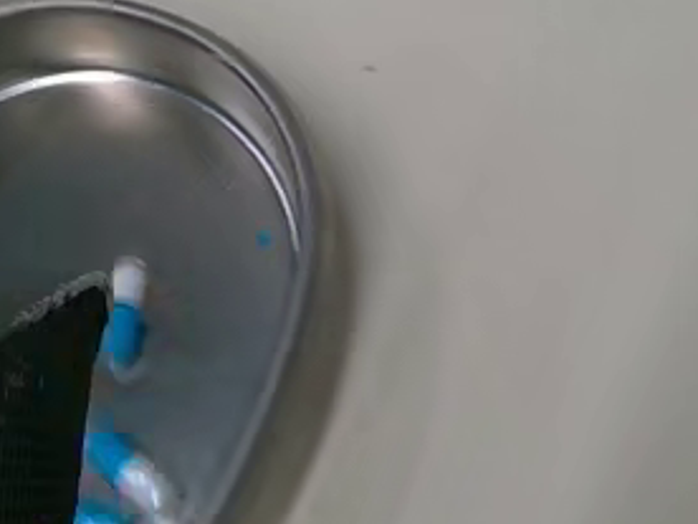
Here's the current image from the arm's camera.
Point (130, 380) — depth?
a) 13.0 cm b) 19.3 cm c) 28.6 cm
b
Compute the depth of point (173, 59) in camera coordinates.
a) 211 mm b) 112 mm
a
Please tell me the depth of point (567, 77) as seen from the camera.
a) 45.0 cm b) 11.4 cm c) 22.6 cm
c
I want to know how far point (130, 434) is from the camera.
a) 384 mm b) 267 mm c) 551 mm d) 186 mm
d
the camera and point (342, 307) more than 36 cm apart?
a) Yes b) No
b
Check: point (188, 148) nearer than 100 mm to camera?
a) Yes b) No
b
